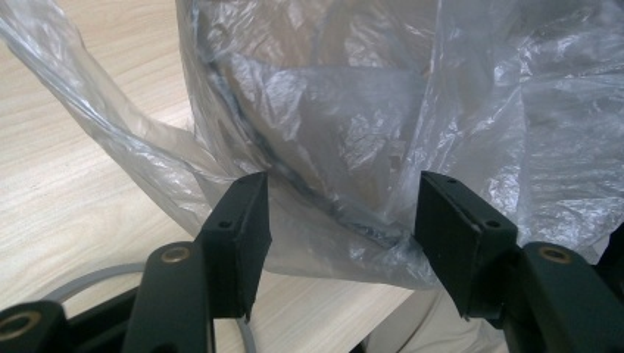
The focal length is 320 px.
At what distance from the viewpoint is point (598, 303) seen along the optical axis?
2.04 inches

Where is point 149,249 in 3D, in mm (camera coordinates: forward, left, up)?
(294, 150, -68)

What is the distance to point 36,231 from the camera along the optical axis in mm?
265

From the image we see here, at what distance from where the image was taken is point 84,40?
301 millimetres

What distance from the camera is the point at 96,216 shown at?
283 mm

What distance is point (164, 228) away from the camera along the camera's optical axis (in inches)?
11.84

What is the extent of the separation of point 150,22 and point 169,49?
3.3 centimetres

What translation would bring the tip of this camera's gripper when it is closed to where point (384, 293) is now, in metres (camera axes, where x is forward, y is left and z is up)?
(0.260, -0.076, -0.131)

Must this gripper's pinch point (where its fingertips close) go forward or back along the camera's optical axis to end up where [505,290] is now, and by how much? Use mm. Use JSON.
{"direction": "back", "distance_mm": 43}

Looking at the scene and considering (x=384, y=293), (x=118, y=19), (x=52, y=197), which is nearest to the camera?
(x=52, y=197)

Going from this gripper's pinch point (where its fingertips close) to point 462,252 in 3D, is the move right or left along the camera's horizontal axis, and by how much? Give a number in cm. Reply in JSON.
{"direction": "right", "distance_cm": 2.4}

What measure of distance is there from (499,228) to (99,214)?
0.317m

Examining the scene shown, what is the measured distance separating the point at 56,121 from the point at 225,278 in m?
0.309

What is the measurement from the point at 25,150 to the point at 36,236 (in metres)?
0.074

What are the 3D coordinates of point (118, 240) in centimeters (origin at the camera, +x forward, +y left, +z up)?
(28.6, 17.4, -5.8)

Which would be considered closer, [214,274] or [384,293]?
[214,274]

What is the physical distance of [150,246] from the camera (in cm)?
29.5

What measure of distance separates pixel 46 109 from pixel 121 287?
17.3 cm

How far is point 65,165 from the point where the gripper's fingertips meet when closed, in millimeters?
284

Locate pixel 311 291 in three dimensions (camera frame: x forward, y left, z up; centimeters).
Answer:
(34.2, -0.1, -12.5)

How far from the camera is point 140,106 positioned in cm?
31.2

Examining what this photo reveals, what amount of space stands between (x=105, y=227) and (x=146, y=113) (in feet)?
0.372

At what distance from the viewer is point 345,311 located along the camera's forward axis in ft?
1.154

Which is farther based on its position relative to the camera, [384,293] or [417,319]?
[417,319]

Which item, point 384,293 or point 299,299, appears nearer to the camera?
point 299,299

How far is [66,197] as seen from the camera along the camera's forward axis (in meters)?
0.277

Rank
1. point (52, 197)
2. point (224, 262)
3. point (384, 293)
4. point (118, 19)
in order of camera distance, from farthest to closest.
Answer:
1. point (384, 293)
2. point (118, 19)
3. point (52, 197)
4. point (224, 262)
